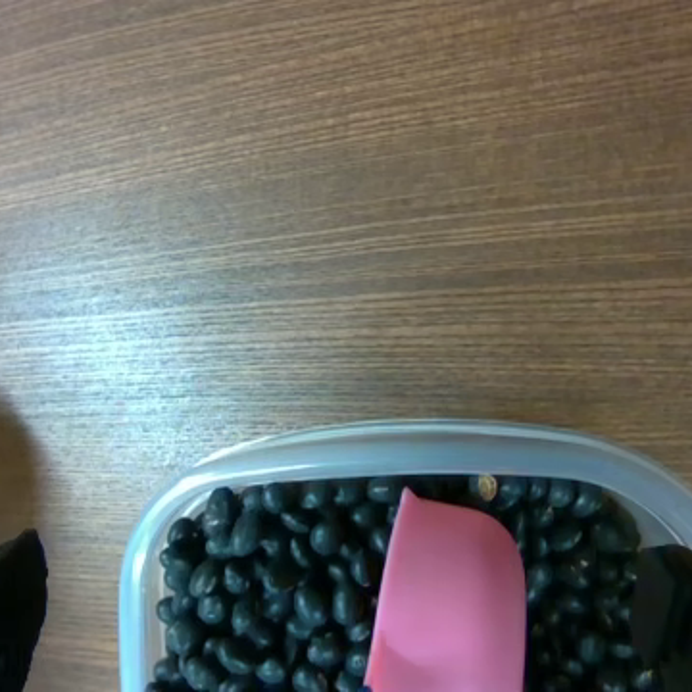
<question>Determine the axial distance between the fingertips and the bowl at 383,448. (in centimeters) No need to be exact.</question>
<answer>6 cm</answer>
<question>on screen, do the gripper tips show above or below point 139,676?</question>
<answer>above</answer>
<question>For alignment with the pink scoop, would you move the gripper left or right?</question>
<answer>right</answer>
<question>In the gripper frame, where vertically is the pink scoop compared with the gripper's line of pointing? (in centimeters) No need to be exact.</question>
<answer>4 cm down</answer>
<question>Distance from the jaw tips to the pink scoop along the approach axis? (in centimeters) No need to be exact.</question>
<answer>3 cm</answer>
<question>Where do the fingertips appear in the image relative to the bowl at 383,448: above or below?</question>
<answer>below</answer>
